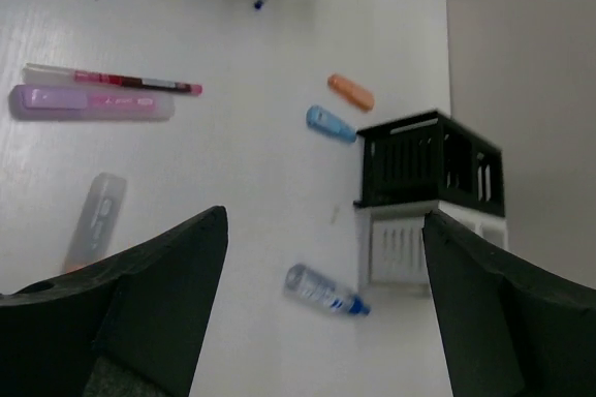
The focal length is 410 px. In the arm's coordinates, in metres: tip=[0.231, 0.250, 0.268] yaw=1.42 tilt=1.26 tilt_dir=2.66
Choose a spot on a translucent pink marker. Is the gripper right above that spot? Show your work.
Translucent pink marker: pixel (35, 73)
Where the gripper would land: (105, 243)
Gap right in the image: about -0.066 m
Gap up in the image: about 0.124 m
Image right, in the arm's axes = (cos(yaw), sin(yaw)) = (cos(1.42), sin(1.42)) = (0.150, 0.989)
Image up, in the arm's axes = (-sin(yaw), cos(yaw)) = (-0.989, 0.150)
Move = gap right * image right + gap up * image up = -0.066 * (0.150, 0.989) + 0.124 * (-0.989, 0.150) = (-0.133, -0.047) m
Goal = tip + move = (0.231, 0.250) + (-0.133, -0.047) = (0.098, 0.203) m
Distance to move = sqrt((-0.133)^2 + (-0.047)^2) = 0.141 m
Lined up (within 0.02 m)? 0.141 >= 0.02, so no
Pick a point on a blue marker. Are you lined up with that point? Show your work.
Blue marker: pixel (324, 121)
Where the gripper would land: (105, 243)
Gap right in the image: about 0.228 m
Gap up in the image: about 0.162 m
Image right, in the arm's axes = (cos(yaw), sin(yaw)) = (cos(1.42), sin(1.42)) = (0.150, 0.989)
Image up, in the arm's axes = (-sin(yaw), cos(yaw)) = (-0.989, 0.150)
Move = gap right * image right + gap up * image up = 0.228 * (0.150, 0.989) + 0.162 * (-0.989, 0.150) = (-0.126, 0.250) m
Goal = tip + move = (0.231, 0.250) + (-0.126, 0.250) = (0.105, 0.500) m
Distance to move = sqrt((-0.126)^2 + 0.250^2) = 0.280 m
Lined up (within 0.02 m)? 0.280 >= 0.02, so no
